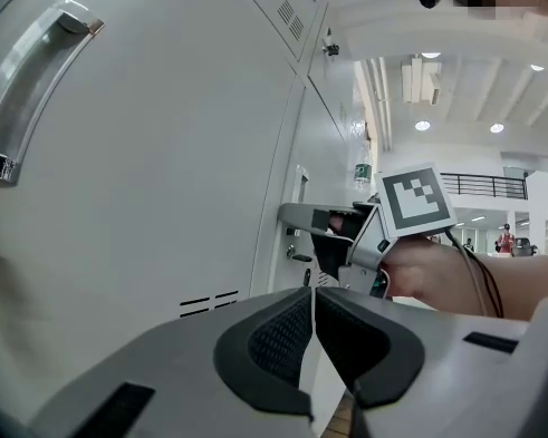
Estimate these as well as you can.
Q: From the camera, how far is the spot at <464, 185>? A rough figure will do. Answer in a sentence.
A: From where the picture was taken, the spot at <464, 185> is about 130 in away.
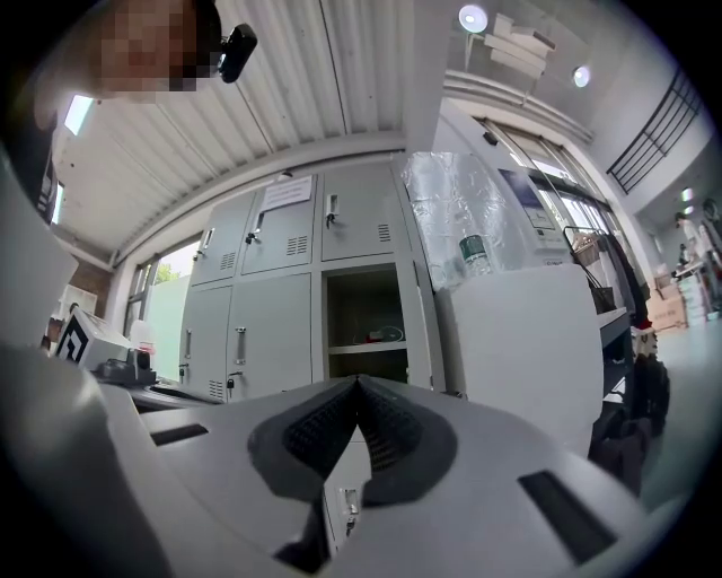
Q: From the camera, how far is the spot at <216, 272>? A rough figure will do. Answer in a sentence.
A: From where the picture was taken, the spot at <216, 272> is about 20 in away.
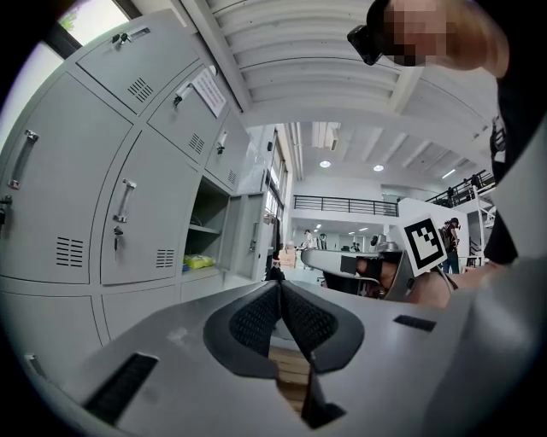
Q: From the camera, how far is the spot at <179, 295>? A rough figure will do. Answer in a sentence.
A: From where the picture was taken, the spot at <179, 295> is about 15 in away.
